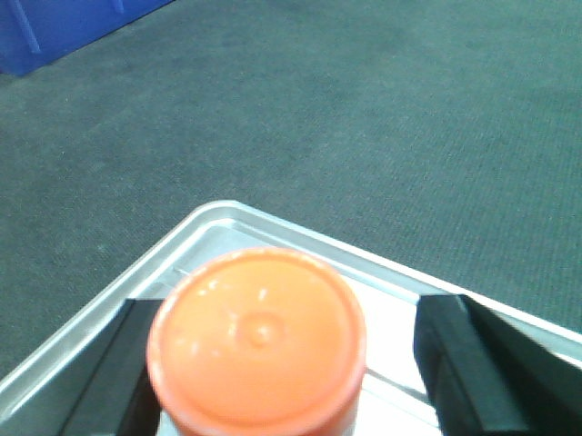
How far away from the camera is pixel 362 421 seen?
15.8 centimetres

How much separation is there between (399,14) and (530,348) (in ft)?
1.46

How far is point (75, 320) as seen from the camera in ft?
0.63

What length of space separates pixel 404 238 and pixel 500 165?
3.39 inches

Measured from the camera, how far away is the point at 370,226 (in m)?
0.23

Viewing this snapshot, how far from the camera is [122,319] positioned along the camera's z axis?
0.10m

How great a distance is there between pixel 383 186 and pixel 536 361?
0.18 m

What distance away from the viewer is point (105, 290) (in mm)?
201

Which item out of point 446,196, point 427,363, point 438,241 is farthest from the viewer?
point 446,196

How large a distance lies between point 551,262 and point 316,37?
302 millimetres

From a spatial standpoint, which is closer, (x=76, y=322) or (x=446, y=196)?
(x=76, y=322)

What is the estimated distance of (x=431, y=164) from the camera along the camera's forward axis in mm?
268

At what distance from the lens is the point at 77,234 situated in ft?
0.79

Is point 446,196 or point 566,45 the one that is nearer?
point 446,196

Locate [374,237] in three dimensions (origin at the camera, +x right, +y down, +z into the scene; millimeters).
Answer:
(42, 18, 226)

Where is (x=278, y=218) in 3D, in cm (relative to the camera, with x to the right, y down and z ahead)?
(-0.6, 0.8, 22.9)

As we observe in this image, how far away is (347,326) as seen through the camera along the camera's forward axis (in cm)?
9.2

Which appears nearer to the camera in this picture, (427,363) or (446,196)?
(427,363)

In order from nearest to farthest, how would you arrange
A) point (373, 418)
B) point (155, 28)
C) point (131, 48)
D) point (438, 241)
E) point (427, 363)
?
point (427, 363) < point (373, 418) < point (438, 241) < point (131, 48) < point (155, 28)

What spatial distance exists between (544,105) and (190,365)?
0.31 metres

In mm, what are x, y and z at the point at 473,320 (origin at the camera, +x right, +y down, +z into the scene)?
(37, 24, 91)

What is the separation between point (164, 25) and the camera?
469mm

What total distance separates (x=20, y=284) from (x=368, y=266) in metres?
0.17
